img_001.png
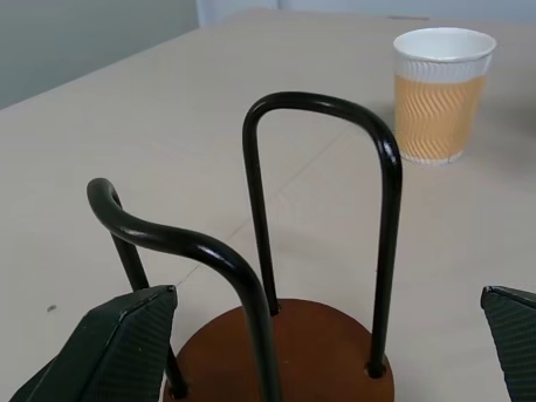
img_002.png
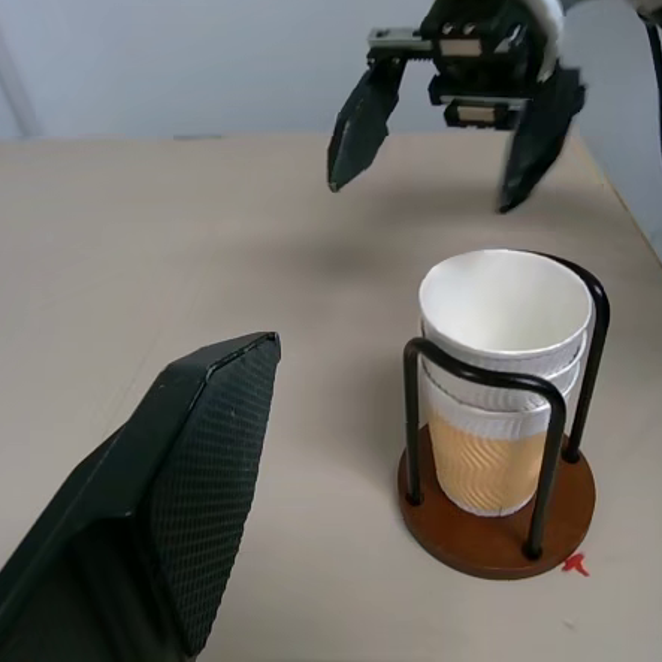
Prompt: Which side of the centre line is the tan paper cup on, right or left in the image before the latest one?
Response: right

